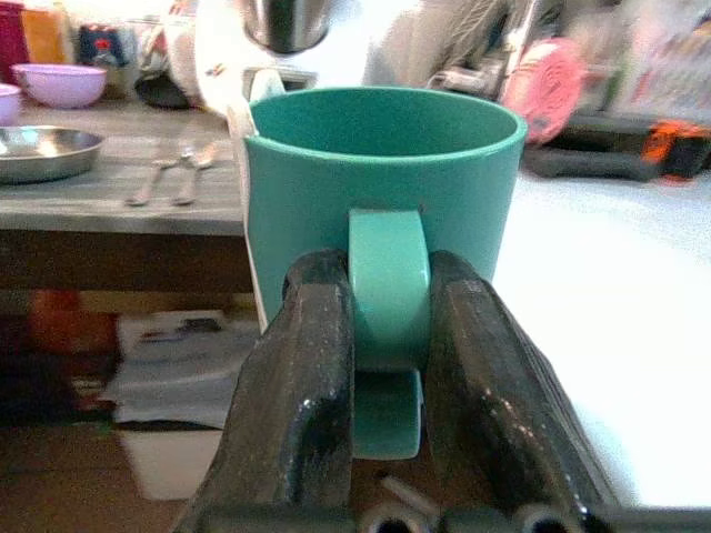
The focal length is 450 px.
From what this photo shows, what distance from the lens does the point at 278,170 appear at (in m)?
0.096

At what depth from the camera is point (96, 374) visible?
102.9 centimetres

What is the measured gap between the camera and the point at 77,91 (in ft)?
2.627

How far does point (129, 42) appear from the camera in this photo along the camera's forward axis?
0.931 m

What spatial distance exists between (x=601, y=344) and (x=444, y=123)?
0.632 ft

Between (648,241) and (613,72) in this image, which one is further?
(613,72)

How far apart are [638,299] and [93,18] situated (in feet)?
3.595

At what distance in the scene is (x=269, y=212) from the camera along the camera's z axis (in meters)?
0.106

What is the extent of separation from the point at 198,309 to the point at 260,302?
872 mm

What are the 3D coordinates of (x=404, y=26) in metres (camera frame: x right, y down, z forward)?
(0.116, -0.532, 1.015)

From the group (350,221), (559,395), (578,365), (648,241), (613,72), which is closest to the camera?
(559,395)

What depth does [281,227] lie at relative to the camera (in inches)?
4.16

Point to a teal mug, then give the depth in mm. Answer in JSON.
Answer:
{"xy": [383, 167], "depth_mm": 87}

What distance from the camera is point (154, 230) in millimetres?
402

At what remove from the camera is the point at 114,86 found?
3.044 ft

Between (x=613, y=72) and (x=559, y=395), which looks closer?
(x=559, y=395)

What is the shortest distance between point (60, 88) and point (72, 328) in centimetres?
49.6

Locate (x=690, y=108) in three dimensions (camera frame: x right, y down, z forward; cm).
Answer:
(59.5, -26.8, 78.7)
